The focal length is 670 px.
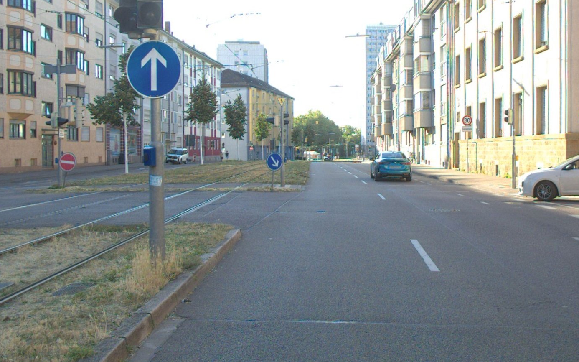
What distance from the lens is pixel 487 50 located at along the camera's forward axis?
117 ft

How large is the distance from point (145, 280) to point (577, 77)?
21.8 meters

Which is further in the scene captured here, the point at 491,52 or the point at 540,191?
the point at 491,52

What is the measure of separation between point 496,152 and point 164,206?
2144 centimetres

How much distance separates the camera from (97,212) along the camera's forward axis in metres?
16.2

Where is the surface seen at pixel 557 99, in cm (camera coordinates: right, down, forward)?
(1038, -299, 2540)

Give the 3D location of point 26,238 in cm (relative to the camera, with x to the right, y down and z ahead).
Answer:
(-441, 92, 1176)

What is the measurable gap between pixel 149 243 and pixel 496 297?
560 centimetres

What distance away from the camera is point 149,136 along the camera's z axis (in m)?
80.3

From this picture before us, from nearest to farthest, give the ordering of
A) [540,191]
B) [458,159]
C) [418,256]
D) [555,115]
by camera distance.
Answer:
[418,256] < [540,191] < [555,115] < [458,159]

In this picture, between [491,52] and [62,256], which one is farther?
[491,52]

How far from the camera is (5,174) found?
45442 millimetres

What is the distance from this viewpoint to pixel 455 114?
44.4 m

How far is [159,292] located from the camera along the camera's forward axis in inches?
267

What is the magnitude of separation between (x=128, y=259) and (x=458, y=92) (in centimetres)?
3757

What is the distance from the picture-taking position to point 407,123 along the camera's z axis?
205 feet

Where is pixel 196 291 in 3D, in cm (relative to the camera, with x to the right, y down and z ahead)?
(-98, 112, 732)

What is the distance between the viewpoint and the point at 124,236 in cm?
1200

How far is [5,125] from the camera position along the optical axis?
1787 inches

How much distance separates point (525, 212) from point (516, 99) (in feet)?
53.1

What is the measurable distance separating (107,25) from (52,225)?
55718 mm

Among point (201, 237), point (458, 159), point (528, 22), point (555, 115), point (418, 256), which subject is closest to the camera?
point (418, 256)

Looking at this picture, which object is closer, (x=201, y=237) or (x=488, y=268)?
(x=488, y=268)
